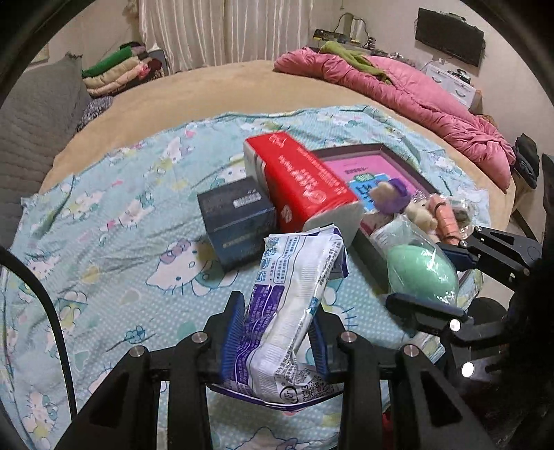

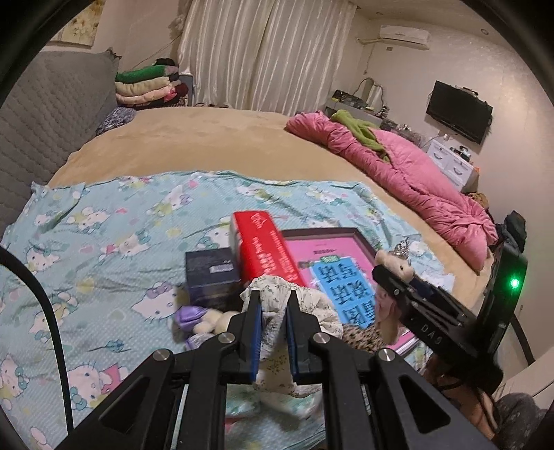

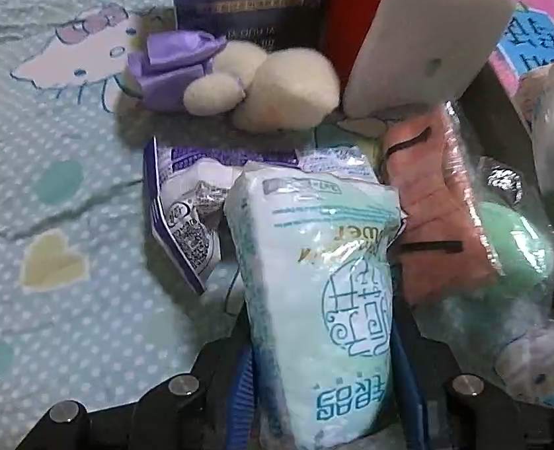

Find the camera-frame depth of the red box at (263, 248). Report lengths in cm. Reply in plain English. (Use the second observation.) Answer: As far as I can tell, the red box at (263, 248) is 30.1 centimetres from the camera.
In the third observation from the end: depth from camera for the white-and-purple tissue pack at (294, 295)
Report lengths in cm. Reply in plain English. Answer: Along the camera's viewing axis, the white-and-purple tissue pack at (294, 295) is 9.5 centimetres out.
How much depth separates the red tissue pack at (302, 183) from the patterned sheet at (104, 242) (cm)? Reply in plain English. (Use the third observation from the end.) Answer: The distance from the camera to the patterned sheet at (104, 242) exceeds that to the red tissue pack at (302, 183) by 4.7 centimetres.
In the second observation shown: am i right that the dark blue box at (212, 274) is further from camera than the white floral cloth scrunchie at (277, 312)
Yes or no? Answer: yes
